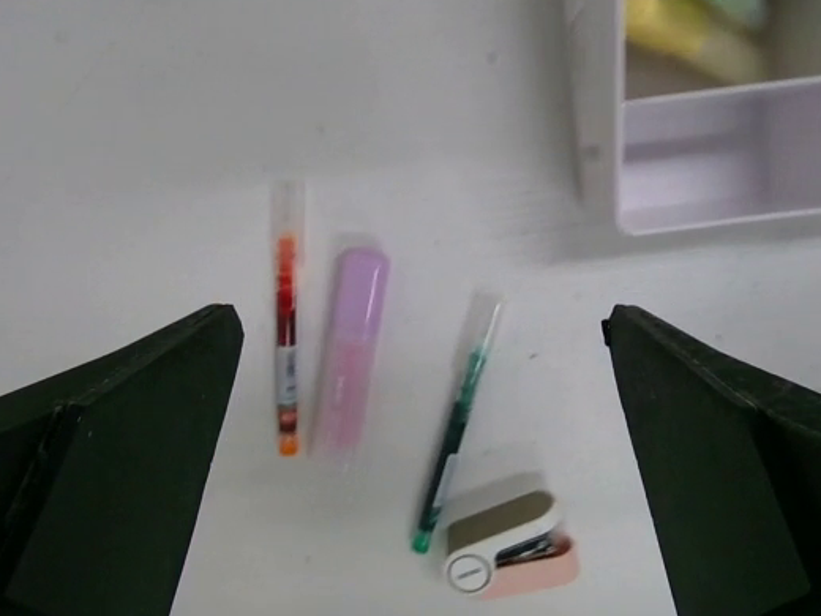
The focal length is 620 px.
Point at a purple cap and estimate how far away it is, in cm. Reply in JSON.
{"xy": [365, 266], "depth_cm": 30.6}
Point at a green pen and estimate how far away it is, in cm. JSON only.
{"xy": [483, 316], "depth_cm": 30.9}
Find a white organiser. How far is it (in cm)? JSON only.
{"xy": [684, 150], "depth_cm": 29.3}
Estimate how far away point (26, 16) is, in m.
0.29
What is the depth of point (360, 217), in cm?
30.3
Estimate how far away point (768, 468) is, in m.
0.08
